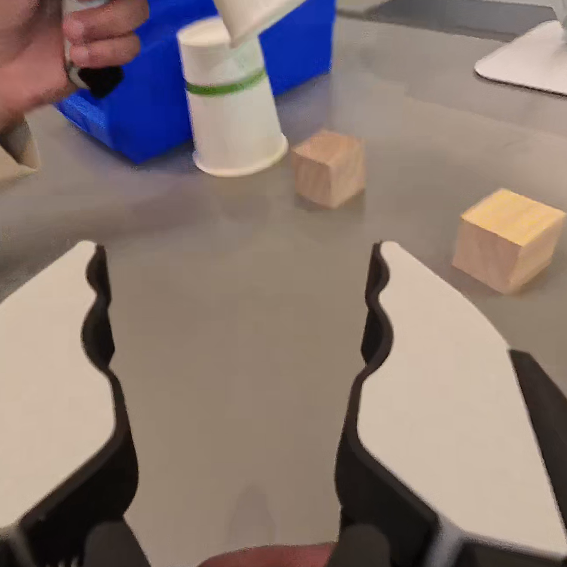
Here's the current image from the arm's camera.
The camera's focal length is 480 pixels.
Input: Which of these two is further from the camera: the point at (410, 352), the point at (43, 39)?
Output: the point at (43, 39)
Input: Which of these two is further from the camera: the point at (172, 114), the point at (121, 264)?
Output: the point at (172, 114)
Input: Which of these two is further from the camera: the point at (61, 60), the point at (27, 416)?
Output: the point at (61, 60)
Input: Determine the distance from the point at (121, 264) to the point at (27, 416). Give it in cm.
Output: 29.9 cm
Input: From this vantage point, how far off is the point at (69, 520), in cm?
Output: 6.4 cm
